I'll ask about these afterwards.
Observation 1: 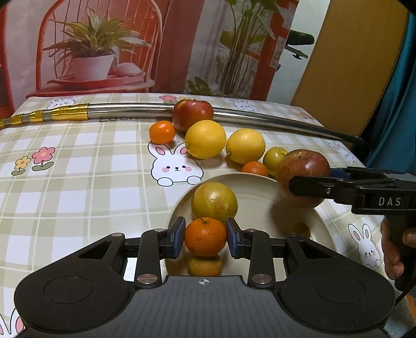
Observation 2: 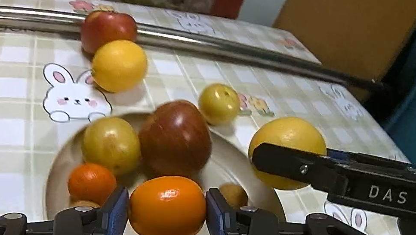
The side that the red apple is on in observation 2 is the left.
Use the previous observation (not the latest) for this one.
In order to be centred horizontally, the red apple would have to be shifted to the left.
